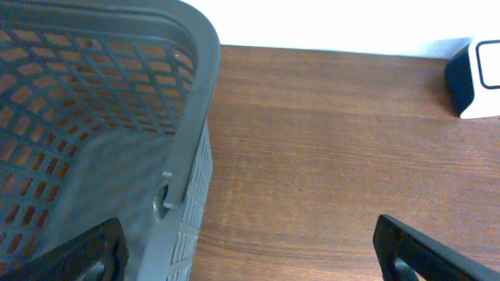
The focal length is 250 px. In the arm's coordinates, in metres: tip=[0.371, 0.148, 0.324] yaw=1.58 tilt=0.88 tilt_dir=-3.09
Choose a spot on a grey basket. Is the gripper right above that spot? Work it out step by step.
Grey basket: at (110, 63)
Where the gripper would land: (258, 249)
Error right in the image: about -0.168 m
Error up in the image: about 0.191 m
Image right, in the arm's axes = (cos(yaw), sin(yaw)) = (cos(1.58), sin(1.58)) = (-0.009, 1.000)
Image up, in the arm's axes = (-sin(yaw), cos(yaw)) = (-1.000, -0.009)
Move = error right * image right + error up * image up = -0.168 * (-0.009, 1.000) + 0.191 * (-1.000, -0.009) = (-0.189, -0.170) m
Goal = tip + move = (0.371, 0.148) + (-0.189, -0.170) = (0.182, -0.022) m
Distance to move = sqrt((-0.189)^2 + (-0.170)^2) = 0.254 m
Lined up (within 0.02 m)? 0.254 >= 0.02, so no
